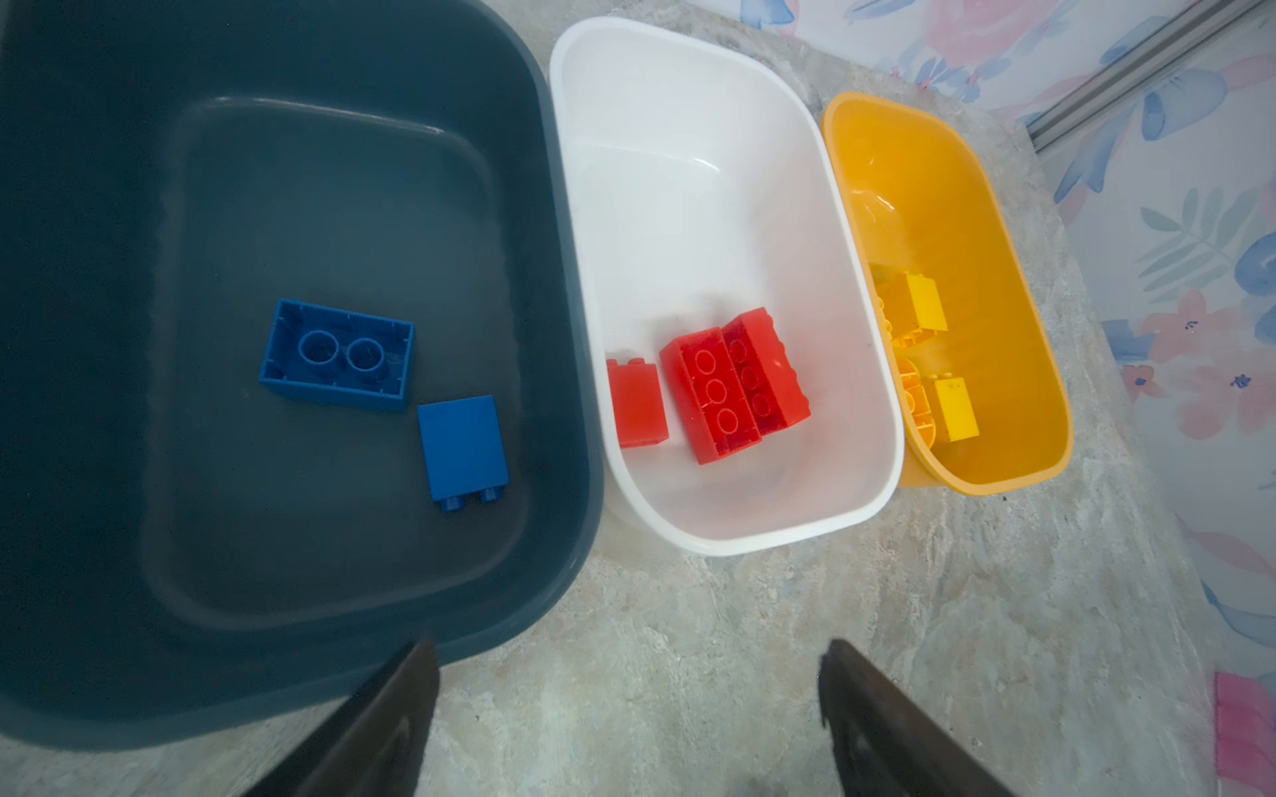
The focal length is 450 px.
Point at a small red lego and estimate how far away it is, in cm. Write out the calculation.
Position in the image: (715, 413)
Edges: (686, 335), (731, 453)
Size in the image = √((731 − 686)² + (453 − 335)²) = 126 px
Physical size ≈ 6.4 cm
Depth = focal length × physical size ÷ size in the image = 450 × 6.4 ÷ 126 = 22.9 cm
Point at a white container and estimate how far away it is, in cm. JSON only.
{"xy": [711, 228], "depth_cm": 29.5}
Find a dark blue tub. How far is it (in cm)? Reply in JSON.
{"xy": [246, 153], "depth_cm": 19.8}
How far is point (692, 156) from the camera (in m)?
0.297
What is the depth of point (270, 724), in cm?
16.1
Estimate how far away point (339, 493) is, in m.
0.183
